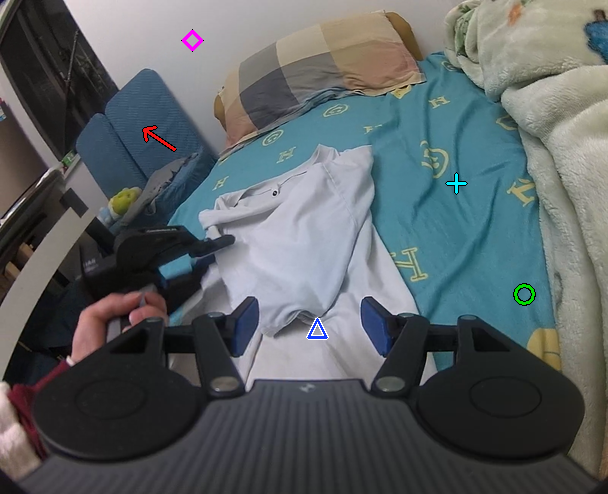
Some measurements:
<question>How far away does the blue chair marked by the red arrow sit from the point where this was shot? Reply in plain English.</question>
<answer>44 inches from the camera.</answer>
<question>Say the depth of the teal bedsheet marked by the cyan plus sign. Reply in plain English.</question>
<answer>Roughly 13 inches from the viewpoint.</answer>
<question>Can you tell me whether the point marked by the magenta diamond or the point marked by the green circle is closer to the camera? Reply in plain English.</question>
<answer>It looks like the point marked by the green circle is nearer.</answer>
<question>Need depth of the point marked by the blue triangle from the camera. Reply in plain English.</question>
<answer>Around 10 inches.</answer>
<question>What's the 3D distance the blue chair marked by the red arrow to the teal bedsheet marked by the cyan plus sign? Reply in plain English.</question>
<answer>About 52 inches apart.</answer>
